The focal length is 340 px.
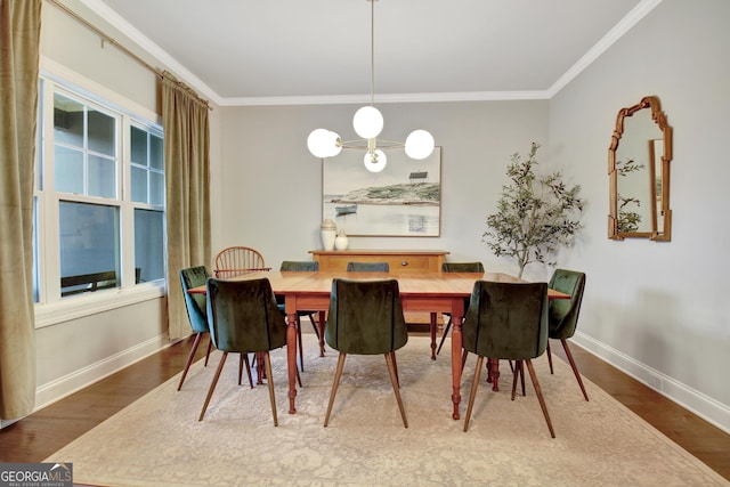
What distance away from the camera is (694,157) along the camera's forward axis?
2098mm

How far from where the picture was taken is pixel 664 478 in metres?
1.50

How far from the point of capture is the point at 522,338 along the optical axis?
1825mm

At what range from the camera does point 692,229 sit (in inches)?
83.0

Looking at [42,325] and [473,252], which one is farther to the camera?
[473,252]

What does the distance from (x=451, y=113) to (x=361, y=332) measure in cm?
322

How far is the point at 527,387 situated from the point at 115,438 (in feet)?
8.34

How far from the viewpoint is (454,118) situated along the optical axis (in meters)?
4.10

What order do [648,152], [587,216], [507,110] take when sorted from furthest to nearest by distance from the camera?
1. [507,110]
2. [587,216]
3. [648,152]

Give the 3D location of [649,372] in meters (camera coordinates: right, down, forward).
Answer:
(2.05, 0.93, 2.43)

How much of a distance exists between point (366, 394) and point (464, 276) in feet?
3.79

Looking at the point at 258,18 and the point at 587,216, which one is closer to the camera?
the point at 258,18

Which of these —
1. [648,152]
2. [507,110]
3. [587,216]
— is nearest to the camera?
[648,152]

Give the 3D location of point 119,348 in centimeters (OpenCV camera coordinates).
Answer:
(-198, 85, 271)

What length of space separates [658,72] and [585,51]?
0.94 metres

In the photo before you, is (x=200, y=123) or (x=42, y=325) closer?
(x=42, y=325)

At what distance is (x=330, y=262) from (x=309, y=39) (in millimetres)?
2217

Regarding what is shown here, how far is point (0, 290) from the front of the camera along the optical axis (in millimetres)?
1739

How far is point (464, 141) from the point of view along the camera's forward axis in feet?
13.4

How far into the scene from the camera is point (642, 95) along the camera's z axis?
254 cm

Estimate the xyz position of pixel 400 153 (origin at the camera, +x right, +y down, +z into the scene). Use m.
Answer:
(0.44, -1.10, 4.11)

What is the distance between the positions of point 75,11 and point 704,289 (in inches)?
176

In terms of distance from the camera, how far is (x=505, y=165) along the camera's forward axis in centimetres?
406
